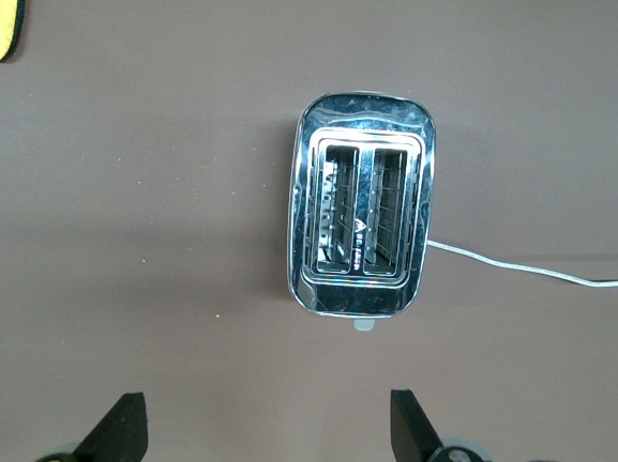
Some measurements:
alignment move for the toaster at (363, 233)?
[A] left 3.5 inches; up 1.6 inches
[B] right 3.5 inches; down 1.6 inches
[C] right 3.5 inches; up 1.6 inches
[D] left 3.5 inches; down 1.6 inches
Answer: C
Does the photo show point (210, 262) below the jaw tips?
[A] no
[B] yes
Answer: A
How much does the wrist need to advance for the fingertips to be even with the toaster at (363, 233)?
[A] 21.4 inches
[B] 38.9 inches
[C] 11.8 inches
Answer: C
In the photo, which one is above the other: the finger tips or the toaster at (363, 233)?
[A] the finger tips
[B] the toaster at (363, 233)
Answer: B
